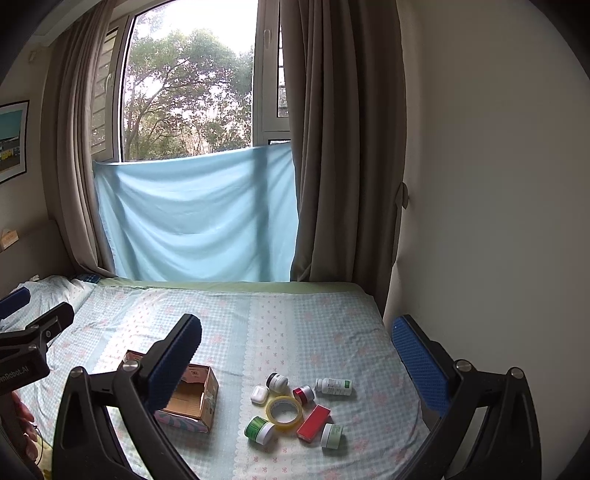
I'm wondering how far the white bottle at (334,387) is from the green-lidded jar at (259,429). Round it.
24 centimeters
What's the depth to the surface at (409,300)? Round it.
87 centimeters
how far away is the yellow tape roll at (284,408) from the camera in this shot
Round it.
52 centimeters
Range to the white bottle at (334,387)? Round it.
54 centimeters
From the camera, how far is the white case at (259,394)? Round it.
55 centimeters
